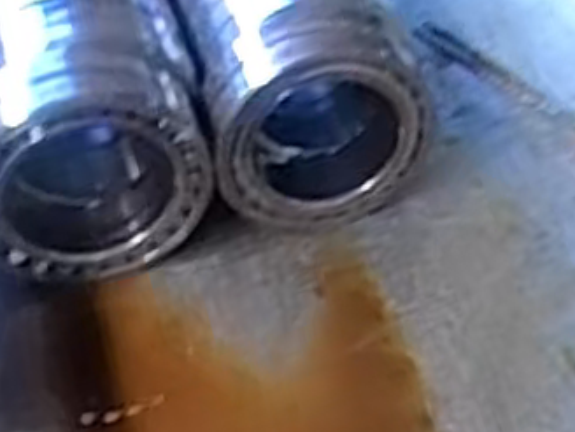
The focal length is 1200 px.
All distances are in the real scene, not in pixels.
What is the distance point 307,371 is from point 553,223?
24.8 centimetres

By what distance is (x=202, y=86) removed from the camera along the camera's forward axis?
98.7 cm

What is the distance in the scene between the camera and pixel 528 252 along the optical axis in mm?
999

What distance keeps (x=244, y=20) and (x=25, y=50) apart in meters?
0.171

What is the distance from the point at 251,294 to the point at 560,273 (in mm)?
255

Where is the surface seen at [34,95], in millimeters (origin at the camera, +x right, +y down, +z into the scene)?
(-183, -89, 919)

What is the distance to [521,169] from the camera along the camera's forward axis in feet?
3.512

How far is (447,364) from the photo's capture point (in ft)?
3.057

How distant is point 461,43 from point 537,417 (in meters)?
0.473

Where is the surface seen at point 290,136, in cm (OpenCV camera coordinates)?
(0.3, -6.9, 104.5)

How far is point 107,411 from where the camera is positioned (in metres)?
1.052

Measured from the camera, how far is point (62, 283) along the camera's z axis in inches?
39.78

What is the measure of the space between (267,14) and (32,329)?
1.045 feet

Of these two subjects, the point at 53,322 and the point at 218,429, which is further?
the point at 53,322

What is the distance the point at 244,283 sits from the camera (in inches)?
39.75

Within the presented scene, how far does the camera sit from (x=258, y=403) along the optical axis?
94.5 centimetres

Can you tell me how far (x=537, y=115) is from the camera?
1.099 metres

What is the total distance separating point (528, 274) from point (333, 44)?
24.8 cm

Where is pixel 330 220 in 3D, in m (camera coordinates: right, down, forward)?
(0.037, 0.004, 1.026)
